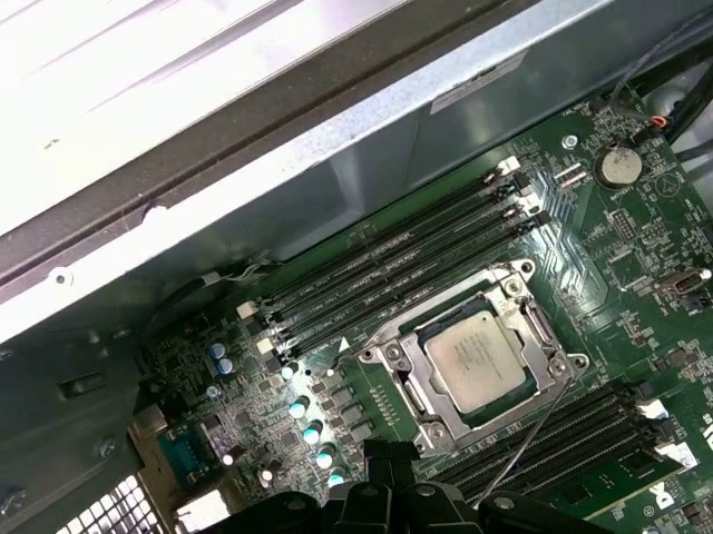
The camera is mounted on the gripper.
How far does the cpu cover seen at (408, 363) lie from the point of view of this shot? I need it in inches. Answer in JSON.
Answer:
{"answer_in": 8.9}
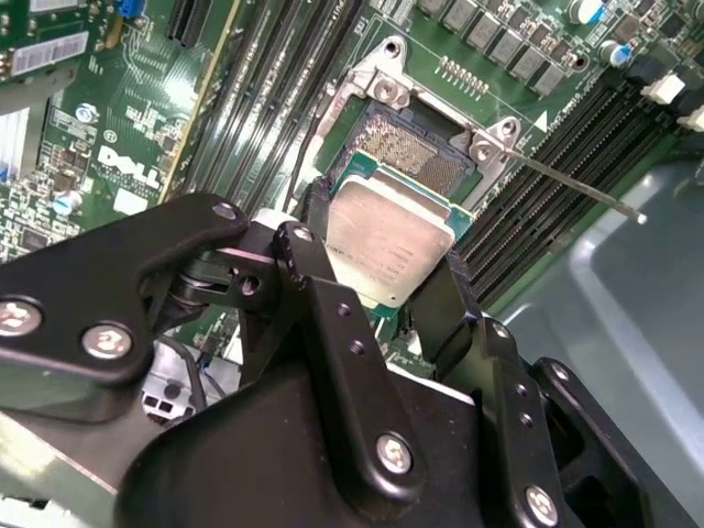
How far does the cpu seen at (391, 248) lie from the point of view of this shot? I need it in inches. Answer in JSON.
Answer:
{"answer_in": 6.1}
